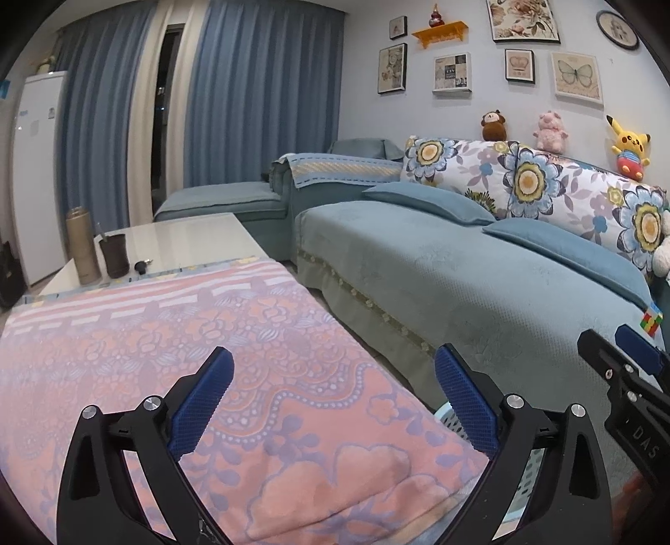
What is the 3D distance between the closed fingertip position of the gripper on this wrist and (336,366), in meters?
0.17

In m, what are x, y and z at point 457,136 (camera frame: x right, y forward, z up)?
(0.746, 1.277, 0.865)

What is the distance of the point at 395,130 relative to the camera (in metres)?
1.70

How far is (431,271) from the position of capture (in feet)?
1.92

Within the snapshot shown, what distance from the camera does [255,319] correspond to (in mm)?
361

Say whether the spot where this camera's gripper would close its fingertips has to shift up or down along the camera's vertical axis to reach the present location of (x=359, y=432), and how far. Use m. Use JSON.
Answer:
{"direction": "down", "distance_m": 0.105}

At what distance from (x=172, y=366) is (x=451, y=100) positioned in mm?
1824

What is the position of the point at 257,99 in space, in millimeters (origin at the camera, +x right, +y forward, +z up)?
(-696, 1835, 1600)

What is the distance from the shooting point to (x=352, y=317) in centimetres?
92.0

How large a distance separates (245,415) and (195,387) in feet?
0.56

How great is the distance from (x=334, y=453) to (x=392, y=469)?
51 mm

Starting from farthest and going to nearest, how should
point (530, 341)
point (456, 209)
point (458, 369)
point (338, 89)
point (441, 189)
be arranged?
1. point (338, 89)
2. point (441, 189)
3. point (456, 209)
4. point (530, 341)
5. point (458, 369)

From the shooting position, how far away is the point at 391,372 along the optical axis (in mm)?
803

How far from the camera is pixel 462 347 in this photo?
0.53 metres

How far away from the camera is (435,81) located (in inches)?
48.96

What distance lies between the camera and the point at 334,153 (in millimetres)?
2176

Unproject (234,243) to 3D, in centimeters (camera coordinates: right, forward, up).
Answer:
(-28.9, 69.8, 10.0)

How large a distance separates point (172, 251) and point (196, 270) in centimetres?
19.8

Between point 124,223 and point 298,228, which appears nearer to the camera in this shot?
point 298,228

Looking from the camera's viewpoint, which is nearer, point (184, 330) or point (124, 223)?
point (184, 330)

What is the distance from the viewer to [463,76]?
1.06 m

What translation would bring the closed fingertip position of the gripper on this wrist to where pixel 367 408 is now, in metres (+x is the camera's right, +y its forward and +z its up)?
(0.032, 0.102, -0.094)

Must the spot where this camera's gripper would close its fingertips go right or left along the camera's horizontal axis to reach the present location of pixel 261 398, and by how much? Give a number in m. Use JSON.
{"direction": "left", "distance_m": 0.075}

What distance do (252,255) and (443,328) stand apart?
495 millimetres

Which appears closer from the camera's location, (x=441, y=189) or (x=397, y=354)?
(x=397, y=354)

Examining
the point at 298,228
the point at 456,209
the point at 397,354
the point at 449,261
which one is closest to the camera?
the point at 449,261

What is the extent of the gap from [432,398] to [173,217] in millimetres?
1292
